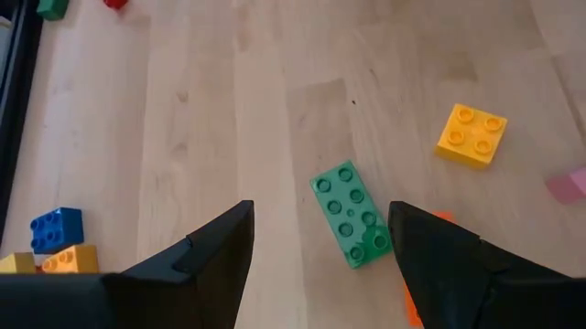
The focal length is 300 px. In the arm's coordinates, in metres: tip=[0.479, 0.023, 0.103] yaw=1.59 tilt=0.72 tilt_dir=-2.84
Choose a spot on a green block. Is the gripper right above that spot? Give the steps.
Green block: pixel (352, 213)
Going straight down, the gripper lands at: (345, 240)
Offset right in the picture ≈ 0.006 m
Offset up in the picture ≈ 0.017 m
Picture right, in the arm's axes = (cos(yaw), sin(yaw)) = (cos(1.59), sin(1.59)) = (-0.019, 1.000)
Picture up, in the arm's axes = (-sin(yaw), cos(yaw)) = (-1.000, -0.019)
Move = offset right × picture right + offset up × picture up = 0.006 × (-0.019, 1.000) + 0.017 × (-1.000, -0.019) = (-0.017, 0.006) m
New position = tip + move = (0.479, 0.023) + (-0.017, 0.006) = (0.462, 0.029) m
Length of the move = √((-0.017)² + 0.006²) = 0.018 m
Lined up (within 0.02 m)? 0.018 < 0.02, so yes
